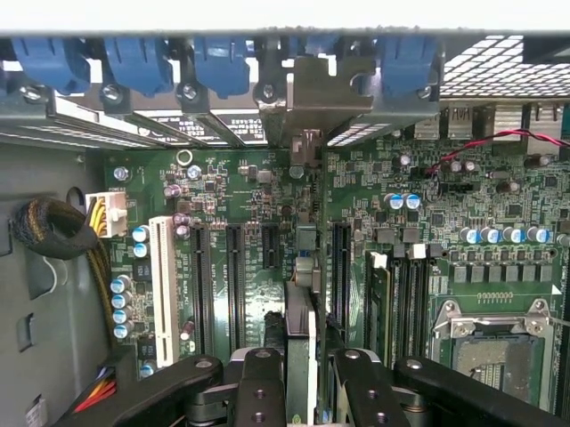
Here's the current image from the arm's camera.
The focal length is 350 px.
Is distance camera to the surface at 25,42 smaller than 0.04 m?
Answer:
Nope.
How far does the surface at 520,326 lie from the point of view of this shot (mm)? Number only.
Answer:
212
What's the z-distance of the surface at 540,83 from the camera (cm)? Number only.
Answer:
13.8
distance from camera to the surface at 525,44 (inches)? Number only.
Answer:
2.9
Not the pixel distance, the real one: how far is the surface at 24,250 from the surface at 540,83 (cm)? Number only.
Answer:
22.3
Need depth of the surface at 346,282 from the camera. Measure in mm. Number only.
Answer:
205
